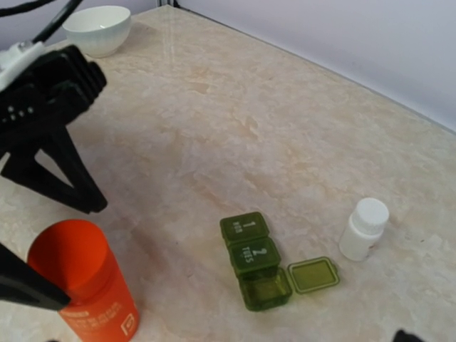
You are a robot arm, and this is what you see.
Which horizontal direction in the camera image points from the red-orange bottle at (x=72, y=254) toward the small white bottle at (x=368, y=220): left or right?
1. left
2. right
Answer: 2
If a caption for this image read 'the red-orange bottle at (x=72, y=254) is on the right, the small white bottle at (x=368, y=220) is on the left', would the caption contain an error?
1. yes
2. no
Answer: 1
